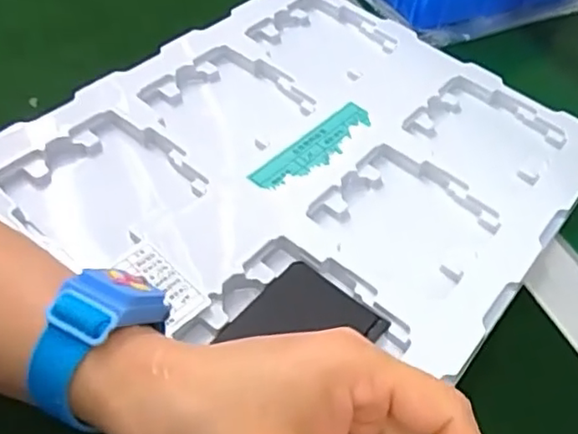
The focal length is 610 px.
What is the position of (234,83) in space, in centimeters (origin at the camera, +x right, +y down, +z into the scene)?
(-3.8, -9.4, 42.9)

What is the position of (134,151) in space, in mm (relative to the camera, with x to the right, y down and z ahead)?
(-95, -40, 382)

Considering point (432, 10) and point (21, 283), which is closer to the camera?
point (21, 283)

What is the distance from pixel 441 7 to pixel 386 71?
0.294ft

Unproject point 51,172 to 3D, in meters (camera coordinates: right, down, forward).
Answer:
(-0.137, -0.026, 0.363)

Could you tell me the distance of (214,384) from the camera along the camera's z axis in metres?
0.20

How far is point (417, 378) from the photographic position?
0.20 meters

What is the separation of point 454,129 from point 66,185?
255mm

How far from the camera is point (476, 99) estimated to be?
437 mm

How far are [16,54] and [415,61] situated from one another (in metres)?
0.28

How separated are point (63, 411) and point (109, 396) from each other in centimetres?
2.0

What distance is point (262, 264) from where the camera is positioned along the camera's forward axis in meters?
0.33

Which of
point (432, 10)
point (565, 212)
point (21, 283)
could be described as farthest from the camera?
point (432, 10)

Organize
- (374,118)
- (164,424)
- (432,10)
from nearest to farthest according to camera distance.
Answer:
1. (164,424)
2. (374,118)
3. (432,10)

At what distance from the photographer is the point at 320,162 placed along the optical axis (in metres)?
0.38

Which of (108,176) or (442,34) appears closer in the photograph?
(108,176)

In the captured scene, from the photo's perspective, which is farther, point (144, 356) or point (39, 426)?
point (39, 426)

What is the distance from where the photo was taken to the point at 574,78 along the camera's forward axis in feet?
1.68

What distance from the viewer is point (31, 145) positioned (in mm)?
361

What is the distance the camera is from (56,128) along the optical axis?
0.37 meters

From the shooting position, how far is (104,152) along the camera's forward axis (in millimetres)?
379

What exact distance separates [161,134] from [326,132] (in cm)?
10.3

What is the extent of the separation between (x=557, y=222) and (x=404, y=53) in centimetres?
17.4
